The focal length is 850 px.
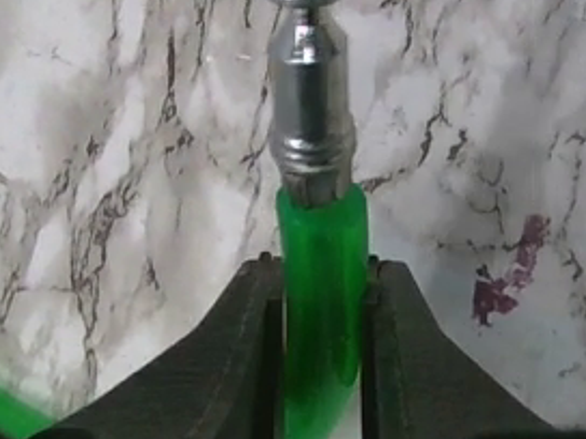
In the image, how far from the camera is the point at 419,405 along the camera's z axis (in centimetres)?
8.3

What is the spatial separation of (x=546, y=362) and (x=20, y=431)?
142 mm

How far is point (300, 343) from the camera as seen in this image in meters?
0.134

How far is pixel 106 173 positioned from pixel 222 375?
0.132 m

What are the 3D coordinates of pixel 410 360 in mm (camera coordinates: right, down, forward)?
(13, 16, 96)

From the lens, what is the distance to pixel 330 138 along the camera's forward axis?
10.6cm

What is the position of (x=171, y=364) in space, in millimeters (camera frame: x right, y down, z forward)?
(-13, 16, 97)

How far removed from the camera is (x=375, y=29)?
0.175 m

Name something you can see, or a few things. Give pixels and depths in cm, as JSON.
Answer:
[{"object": "bare metal pin", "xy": [309, 80], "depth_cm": 10.0}]

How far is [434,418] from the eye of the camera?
0.079 meters

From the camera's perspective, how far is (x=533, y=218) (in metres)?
0.162

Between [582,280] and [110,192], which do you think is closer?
[582,280]

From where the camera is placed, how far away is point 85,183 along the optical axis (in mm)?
221

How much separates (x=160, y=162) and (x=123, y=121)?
0.015m

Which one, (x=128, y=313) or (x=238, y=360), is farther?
(x=128, y=313)

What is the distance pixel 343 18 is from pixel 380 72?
1.5cm

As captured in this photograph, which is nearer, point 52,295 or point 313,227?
point 313,227

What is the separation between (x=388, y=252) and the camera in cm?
17.9
